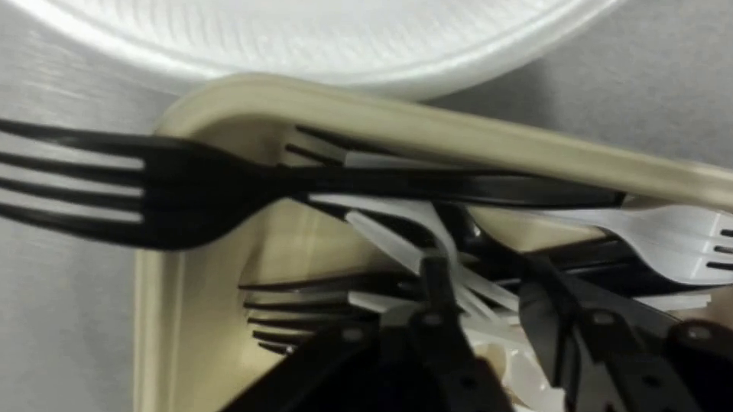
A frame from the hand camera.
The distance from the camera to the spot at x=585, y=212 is 17.3 centimetres.
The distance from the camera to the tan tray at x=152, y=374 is 15.9 centimetres.
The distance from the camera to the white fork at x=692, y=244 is 18.5 centimetres.
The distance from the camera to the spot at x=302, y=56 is 14.2 centimetres.
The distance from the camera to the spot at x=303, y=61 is 14.2 centimetres.
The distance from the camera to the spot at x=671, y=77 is 16.7 centimetres.
